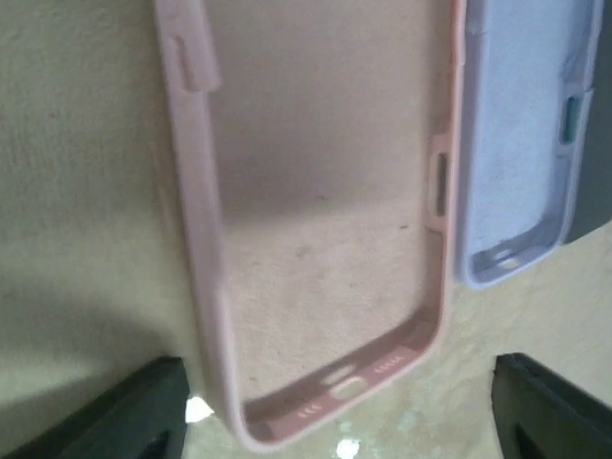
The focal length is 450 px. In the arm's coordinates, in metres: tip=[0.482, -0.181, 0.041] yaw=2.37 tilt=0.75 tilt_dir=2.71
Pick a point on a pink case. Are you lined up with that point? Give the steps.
Pink case: at (266, 422)
Going straight down, the gripper lands at: (275, 338)
Error right in the picture ~ -0.007 m
Error up in the picture ~ -0.019 m
Picture right, in the arm's axes = (cos(yaw), sin(yaw)) = (cos(2.37), sin(2.37)) = (-0.717, 0.697)
Picture up, in the arm's axes = (-sin(yaw), cos(yaw)) = (-0.697, -0.717)
Move = error right * picture right + error up * picture up = -0.007 * (-0.717, 0.697) + (-0.019) * (-0.697, -0.717) = (0.018, 0.009) m
New position = tip + move = (0.482, -0.181) + (0.018, 0.009) = (0.500, -0.172) m
Length of the move = sqrt(0.018**2 + 0.009**2) = 0.02012 m
Lined up (within 0.02 m)? 0.02012 >= 0.02, so no
